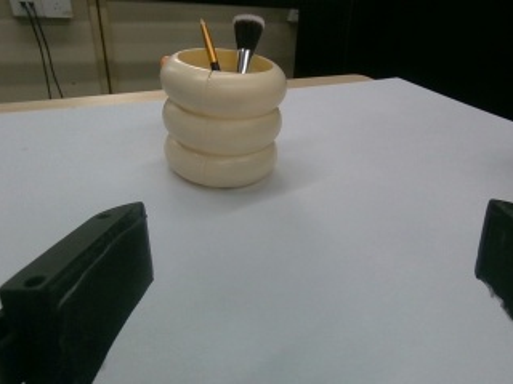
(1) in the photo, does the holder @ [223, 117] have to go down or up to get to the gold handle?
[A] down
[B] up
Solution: B
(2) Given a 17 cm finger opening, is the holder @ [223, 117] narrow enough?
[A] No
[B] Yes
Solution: B
